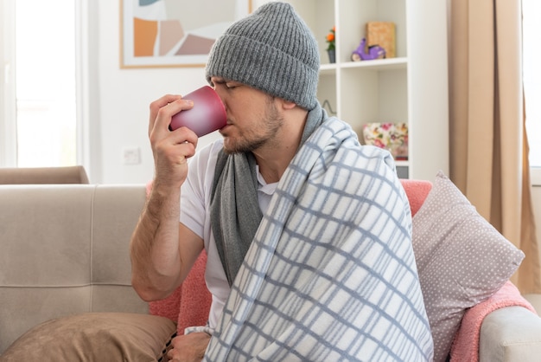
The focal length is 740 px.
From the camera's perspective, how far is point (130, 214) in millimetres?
2100

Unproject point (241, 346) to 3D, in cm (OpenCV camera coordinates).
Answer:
(-6, 34, 151)

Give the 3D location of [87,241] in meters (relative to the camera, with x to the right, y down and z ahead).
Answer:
(-0.52, 0.17, 2.11)

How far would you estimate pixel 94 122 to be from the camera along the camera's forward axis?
14.0 ft

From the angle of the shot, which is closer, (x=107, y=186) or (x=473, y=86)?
(x=107, y=186)

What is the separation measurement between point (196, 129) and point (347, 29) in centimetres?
220

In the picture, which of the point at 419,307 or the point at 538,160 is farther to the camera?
the point at 538,160

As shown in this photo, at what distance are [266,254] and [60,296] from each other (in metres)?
0.85

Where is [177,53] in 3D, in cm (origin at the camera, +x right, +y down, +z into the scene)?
(-53, -72, 417)

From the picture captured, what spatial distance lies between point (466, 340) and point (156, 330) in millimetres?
743

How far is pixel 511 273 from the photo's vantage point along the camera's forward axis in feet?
5.09

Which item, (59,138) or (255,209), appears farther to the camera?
(59,138)

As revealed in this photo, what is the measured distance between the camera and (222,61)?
1.59 metres

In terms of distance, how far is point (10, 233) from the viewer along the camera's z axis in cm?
211

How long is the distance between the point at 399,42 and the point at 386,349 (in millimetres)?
2473

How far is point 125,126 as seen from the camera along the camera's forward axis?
4.24m

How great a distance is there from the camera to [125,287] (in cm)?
209

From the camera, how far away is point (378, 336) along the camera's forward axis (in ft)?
4.58

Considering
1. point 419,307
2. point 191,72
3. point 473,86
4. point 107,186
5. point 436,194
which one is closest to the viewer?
point 419,307

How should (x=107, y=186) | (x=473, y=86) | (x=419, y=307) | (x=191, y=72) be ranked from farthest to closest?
1. (x=191, y=72)
2. (x=473, y=86)
3. (x=107, y=186)
4. (x=419, y=307)

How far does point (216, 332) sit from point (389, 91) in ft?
7.84

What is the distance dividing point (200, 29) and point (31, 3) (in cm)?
112

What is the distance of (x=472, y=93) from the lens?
3.26 m
